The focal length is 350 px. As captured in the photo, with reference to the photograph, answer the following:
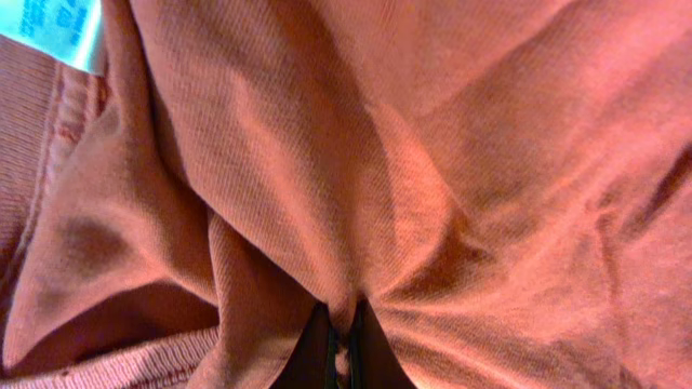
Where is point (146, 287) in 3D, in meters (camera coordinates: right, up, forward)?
(-0.070, -0.032, 0.121)

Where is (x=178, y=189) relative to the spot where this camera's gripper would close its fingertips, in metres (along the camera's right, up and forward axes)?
(-0.053, 0.035, 0.018)

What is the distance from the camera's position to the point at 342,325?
9.5 cm

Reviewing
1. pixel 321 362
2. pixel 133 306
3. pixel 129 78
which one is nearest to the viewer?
pixel 321 362

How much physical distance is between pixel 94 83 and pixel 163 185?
1.43 inches

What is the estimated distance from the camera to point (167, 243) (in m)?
0.113

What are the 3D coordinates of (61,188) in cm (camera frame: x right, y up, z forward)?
(-9.0, 0.2, 11.0)

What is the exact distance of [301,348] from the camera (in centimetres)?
6.8

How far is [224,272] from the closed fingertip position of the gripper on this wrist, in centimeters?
4.3

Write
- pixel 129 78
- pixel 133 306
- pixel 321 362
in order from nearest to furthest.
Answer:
pixel 321 362 < pixel 129 78 < pixel 133 306

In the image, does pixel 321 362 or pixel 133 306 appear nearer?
pixel 321 362

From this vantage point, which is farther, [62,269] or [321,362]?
[62,269]

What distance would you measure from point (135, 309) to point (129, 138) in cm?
6.1

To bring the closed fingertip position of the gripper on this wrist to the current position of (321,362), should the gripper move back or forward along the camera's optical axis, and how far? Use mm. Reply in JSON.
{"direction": "back", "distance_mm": 32}

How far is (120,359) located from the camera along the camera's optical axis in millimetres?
124

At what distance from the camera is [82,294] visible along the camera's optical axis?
118 millimetres

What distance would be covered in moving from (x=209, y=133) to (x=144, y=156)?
0.023 metres

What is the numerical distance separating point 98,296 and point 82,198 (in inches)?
1.42

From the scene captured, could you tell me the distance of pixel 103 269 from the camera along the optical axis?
117mm

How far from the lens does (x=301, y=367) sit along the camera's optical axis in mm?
61

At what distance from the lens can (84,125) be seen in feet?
0.358

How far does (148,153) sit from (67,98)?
0.095 feet

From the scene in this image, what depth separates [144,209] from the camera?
0.356 ft

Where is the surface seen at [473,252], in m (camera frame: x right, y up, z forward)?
(0.043, -0.020, 0.120)

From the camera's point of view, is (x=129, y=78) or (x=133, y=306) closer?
(x=129, y=78)

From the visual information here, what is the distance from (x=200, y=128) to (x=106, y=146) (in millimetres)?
30
